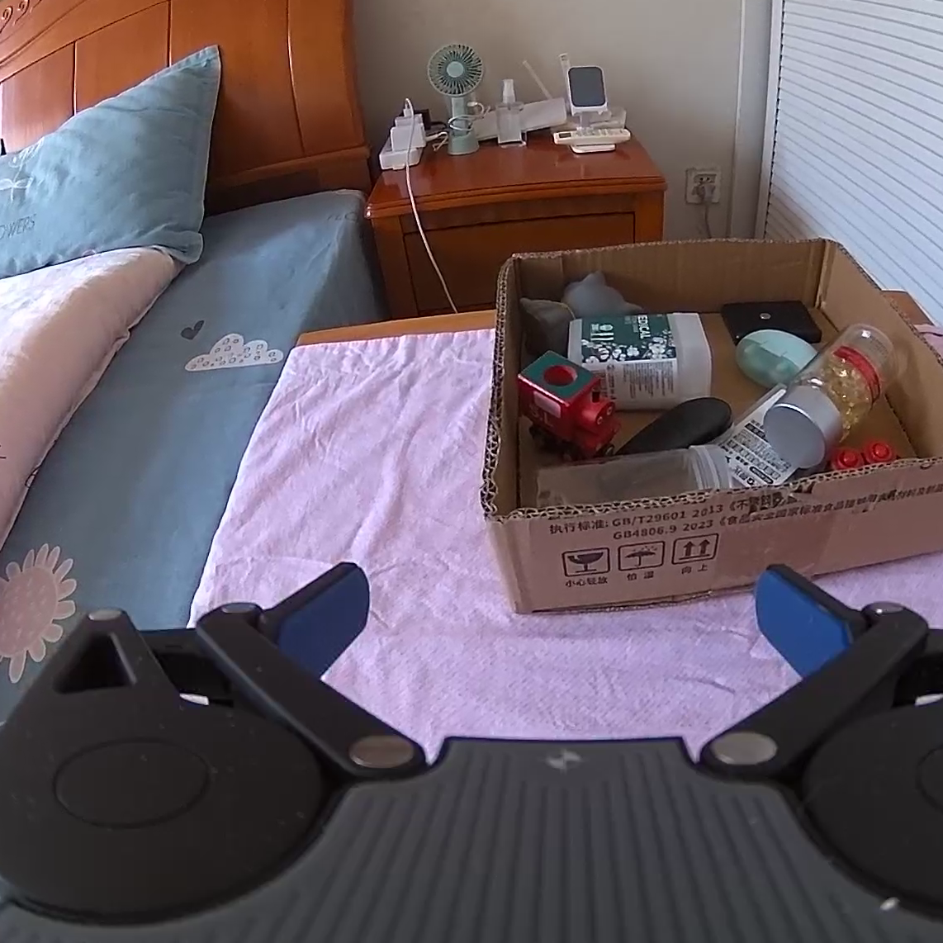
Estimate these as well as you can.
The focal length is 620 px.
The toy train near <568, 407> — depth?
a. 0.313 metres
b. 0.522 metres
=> a
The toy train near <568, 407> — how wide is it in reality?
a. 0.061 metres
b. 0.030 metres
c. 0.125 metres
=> a
